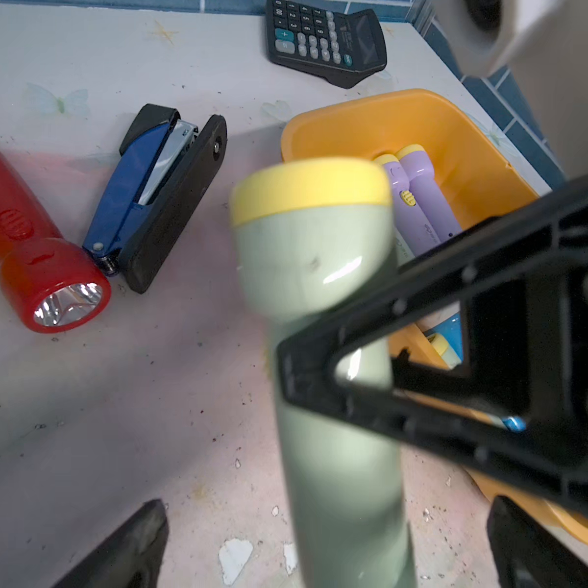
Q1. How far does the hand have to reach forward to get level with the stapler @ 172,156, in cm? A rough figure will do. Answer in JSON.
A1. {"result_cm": 21}

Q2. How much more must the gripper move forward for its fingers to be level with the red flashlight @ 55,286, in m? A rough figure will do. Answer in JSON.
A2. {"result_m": 0.10}

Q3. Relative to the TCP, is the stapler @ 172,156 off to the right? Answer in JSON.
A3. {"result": false}

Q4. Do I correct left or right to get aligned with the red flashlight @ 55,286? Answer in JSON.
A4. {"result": "left"}

